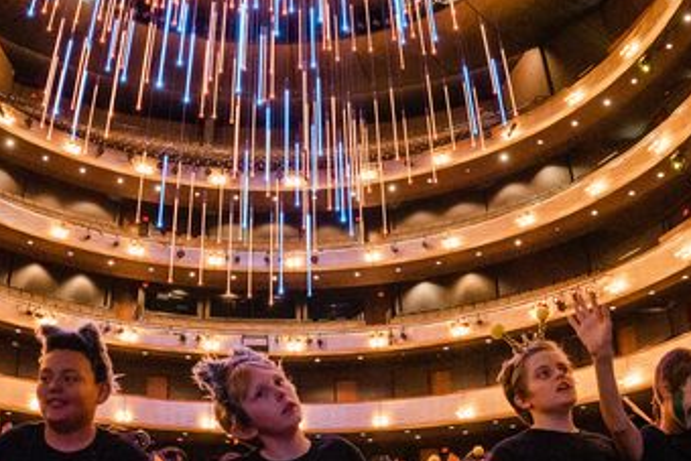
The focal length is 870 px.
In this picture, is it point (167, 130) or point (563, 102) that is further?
point (167, 130)

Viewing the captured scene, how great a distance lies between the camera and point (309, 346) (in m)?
23.9

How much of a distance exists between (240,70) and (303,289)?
23.8 feet

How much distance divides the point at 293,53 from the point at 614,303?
11867mm

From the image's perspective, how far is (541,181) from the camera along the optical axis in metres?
25.3

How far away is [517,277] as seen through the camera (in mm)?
25024

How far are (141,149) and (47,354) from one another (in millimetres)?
23628

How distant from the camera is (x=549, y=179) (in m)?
25.1

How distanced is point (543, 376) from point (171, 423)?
2028 cm

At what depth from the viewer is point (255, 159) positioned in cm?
2744

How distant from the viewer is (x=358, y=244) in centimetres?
2567

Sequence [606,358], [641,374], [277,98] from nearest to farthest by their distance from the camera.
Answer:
1. [606,358]
2. [641,374]
3. [277,98]

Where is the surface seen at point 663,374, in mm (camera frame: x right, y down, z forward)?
(1216, 553, 3505)

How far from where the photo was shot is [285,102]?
2795 cm

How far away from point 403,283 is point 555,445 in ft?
75.6

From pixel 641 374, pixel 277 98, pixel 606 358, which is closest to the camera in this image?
pixel 606 358

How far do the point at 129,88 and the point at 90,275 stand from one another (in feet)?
20.8

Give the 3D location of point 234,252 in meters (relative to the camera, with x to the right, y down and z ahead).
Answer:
(-3.27, 0.63, 25.07)

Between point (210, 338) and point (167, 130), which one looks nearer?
point (210, 338)

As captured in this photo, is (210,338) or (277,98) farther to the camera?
(277,98)

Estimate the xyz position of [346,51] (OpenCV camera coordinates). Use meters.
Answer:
(-0.03, -5.46, 26.34)

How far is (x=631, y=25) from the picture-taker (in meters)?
22.8

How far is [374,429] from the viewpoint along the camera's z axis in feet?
74.6
